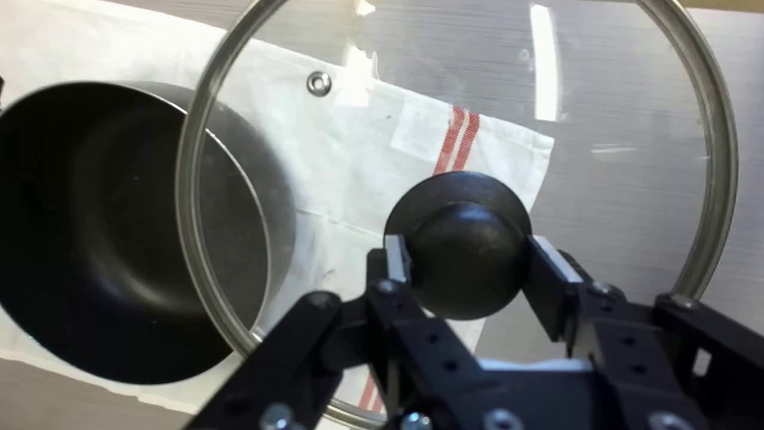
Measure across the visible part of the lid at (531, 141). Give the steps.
True size ≈ 24.4 cm
Endpoints: (177, 186), (732, 117)
Size in the image = √((732 - 177)² + (186 - 117)²) = 559 px
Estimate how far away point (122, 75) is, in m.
0.401
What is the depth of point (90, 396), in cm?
51.8
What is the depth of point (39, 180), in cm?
37.4
